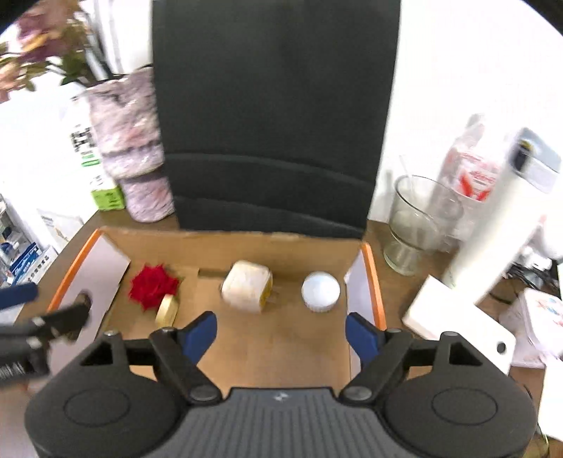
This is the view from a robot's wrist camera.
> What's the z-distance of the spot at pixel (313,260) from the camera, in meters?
0.281 meters.
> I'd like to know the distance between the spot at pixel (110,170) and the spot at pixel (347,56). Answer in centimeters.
33.6 centimeters.
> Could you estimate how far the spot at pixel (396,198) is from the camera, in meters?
0.266 meters.
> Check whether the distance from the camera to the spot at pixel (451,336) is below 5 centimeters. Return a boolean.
False
